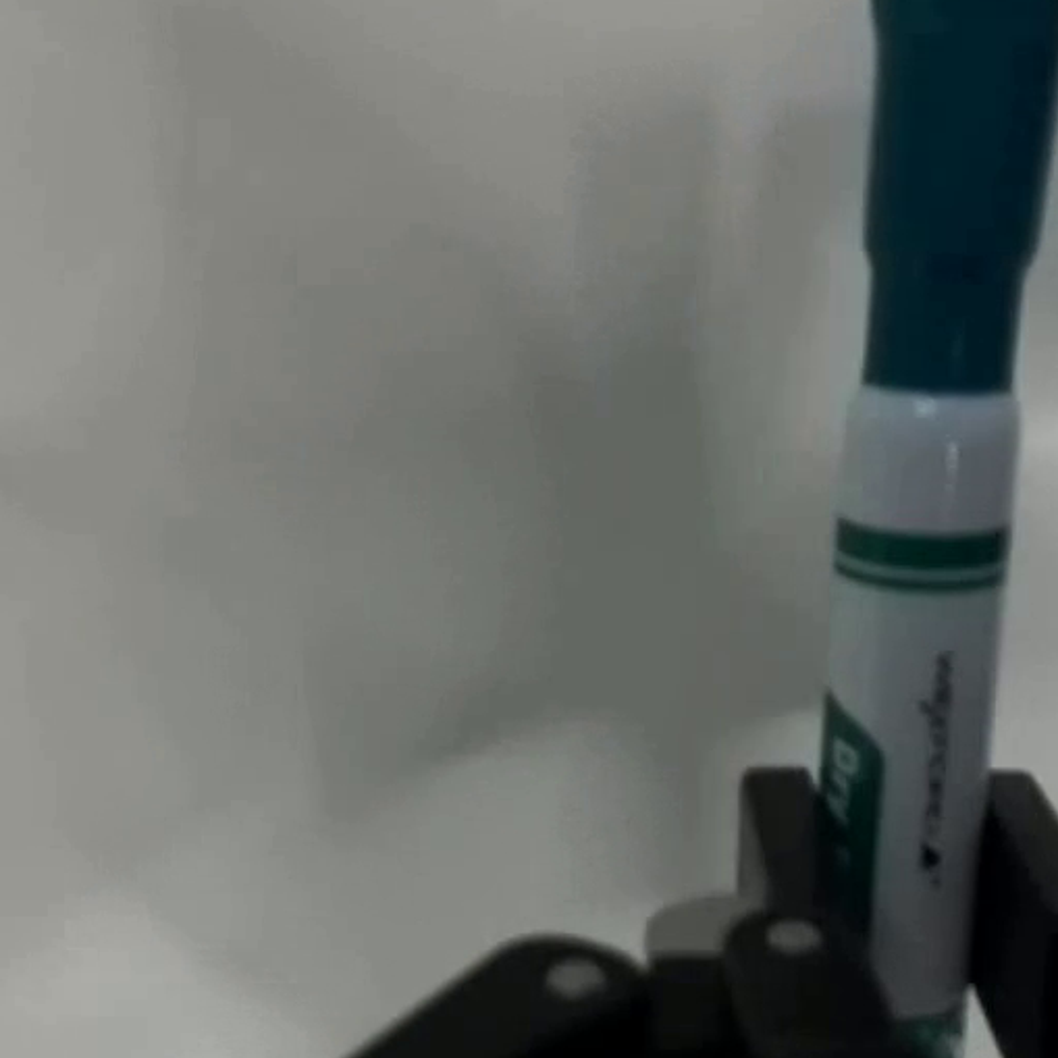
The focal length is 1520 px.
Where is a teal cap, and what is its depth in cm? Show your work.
Location: (971, 17)
Edge pixels: (870, 175), (1044, 179)
Size in the image = √((1044 - 870)² + (179 - 175)²) = 174 px
Physical size ≈ 1.5 cm
Depth = focal length × physical size / size in the image = 1520 × 1.5 / 174 = 13.1 cm
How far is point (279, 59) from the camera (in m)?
0.187
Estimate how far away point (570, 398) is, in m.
0.205
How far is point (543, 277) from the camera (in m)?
0.198
